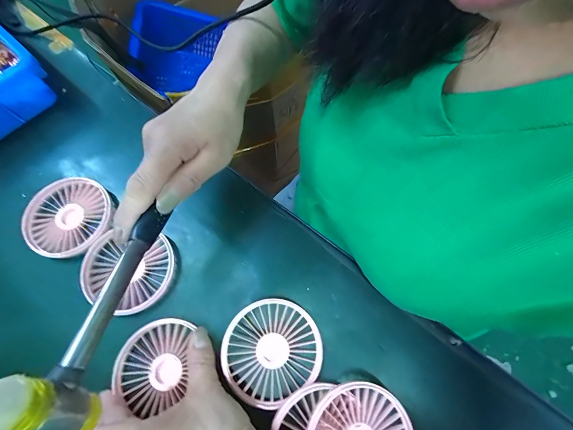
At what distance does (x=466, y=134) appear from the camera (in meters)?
0.155

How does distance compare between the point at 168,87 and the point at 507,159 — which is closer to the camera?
the point at 507,159

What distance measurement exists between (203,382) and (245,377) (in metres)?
0.042

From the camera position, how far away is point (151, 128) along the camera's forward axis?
8.34 inches

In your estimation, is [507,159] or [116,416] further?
[116,416]

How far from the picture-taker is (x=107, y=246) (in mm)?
300

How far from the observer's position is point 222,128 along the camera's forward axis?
0.217m

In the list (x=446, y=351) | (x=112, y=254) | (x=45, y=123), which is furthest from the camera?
(x=45, y=123)

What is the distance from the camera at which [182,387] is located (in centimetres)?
25.1

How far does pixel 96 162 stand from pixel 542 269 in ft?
1.375

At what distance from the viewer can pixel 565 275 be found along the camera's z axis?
139 mm

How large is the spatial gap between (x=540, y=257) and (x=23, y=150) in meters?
0.501

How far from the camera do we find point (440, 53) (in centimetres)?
15.9

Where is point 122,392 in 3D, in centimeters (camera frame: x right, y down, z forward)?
(-14.7, 15.9, 25.2)

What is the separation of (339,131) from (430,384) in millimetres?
247

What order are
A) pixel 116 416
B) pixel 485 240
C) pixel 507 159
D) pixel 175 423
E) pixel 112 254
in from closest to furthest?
pixel 507 159 < pixel 485 240 < pixel 175 423 < pixel 116 416 < pixel 112 254

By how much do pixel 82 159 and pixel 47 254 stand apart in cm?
12.0

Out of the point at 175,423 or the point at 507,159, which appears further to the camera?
the point at 175,423

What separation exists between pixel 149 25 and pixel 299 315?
76.7 cm

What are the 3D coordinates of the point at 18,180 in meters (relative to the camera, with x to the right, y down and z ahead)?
(-0.319, -0.042, 0.335)

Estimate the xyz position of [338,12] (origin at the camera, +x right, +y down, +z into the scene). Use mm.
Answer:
(33, -127, 177)

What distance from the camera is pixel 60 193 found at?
32.6 cm

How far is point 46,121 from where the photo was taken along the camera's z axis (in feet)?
1.163
